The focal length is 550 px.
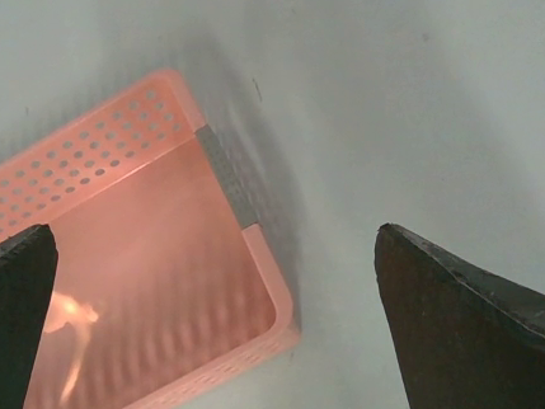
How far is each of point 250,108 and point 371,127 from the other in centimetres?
10.0

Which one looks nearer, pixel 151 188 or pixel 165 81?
pixel 165 81

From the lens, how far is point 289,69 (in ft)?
1.497

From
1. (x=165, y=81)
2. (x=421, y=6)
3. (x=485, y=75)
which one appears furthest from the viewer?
(x=421, y=6)

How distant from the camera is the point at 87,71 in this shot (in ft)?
1.695

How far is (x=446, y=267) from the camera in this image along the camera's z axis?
0.113m

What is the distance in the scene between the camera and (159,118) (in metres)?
0.417

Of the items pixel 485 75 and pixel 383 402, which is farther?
pixel 485 75

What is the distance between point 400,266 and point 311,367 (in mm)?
253

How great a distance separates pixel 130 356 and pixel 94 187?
0.470 ft

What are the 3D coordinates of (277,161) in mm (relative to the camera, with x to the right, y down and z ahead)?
(3, -33, 428)

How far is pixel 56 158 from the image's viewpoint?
0.404m

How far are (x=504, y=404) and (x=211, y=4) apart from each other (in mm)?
479

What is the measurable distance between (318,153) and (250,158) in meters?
0.054

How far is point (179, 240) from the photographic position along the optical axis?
0.422 metres

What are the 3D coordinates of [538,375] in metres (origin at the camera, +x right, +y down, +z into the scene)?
(0.036, 0.023, 0.080)

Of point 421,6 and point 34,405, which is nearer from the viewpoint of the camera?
point 34,405

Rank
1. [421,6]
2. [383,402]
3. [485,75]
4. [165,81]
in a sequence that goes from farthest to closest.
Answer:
[421,6], [485,75], [165,81], [383,402]

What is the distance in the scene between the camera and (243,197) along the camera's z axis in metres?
0.337

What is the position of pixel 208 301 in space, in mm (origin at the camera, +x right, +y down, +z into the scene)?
(-47, 70, 398)

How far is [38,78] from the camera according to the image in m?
0.532

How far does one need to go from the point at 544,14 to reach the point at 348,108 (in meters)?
0.157

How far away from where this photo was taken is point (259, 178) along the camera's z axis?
427mm
